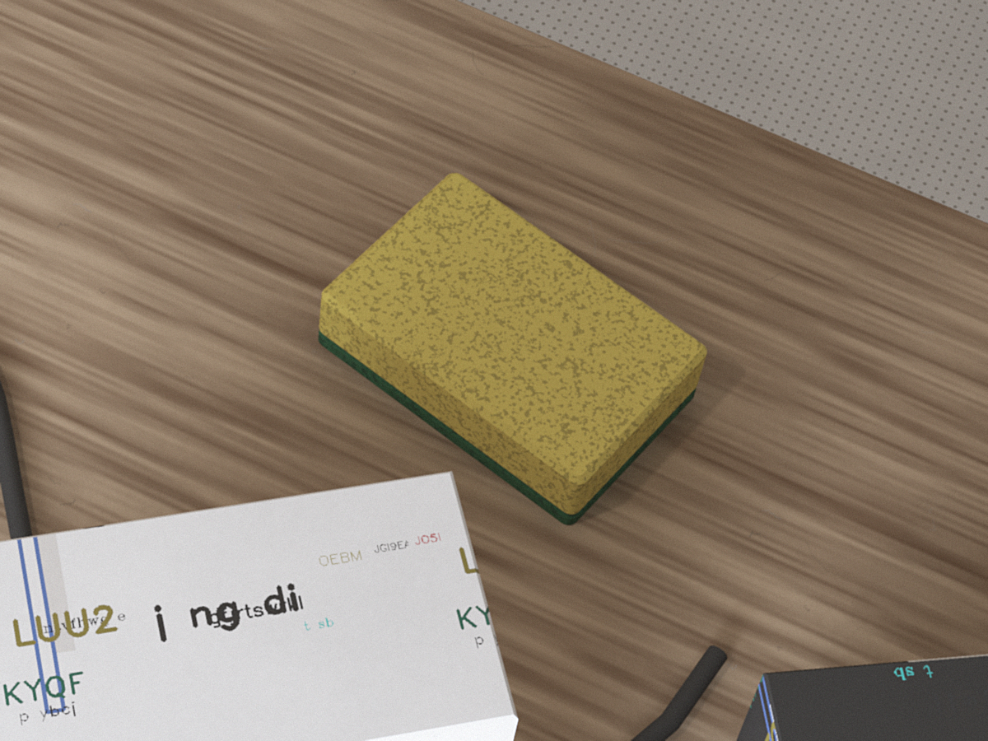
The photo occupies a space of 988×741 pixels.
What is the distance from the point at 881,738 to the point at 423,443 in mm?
214

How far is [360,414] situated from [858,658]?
0.178 meters

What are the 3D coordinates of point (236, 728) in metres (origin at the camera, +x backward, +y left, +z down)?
(-0.559, 0.054, 0.075)

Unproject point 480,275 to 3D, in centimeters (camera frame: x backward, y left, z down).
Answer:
(-86.4, 0.4, -3.1)

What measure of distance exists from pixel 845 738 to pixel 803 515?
166mm

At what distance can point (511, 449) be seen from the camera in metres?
0.838

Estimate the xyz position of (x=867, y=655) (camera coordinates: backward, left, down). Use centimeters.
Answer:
(-83.4, -11.7, 8.9)

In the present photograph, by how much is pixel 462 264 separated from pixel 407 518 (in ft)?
0.931

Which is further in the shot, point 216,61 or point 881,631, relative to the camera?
point 216,61

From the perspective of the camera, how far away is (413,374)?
848mm

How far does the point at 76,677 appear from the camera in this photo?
56.1 cm

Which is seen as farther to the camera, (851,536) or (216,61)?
(216,61)

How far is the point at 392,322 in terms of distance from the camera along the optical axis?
33.50 inches

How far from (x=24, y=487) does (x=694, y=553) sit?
0.700 feet

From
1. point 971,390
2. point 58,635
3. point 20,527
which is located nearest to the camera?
point 58,635

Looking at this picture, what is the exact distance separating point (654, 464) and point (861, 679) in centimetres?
16.8

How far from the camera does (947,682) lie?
0.714 meters

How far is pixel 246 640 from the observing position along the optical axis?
57.0 cm

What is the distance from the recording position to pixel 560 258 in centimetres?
87.1

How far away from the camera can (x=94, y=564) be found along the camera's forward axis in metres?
0.577

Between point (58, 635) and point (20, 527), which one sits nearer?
point (58, 635)

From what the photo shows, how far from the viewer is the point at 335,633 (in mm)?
573

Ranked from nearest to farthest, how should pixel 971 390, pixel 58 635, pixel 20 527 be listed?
pixel 58 635 < pixel 20 527 < pixel 971 390
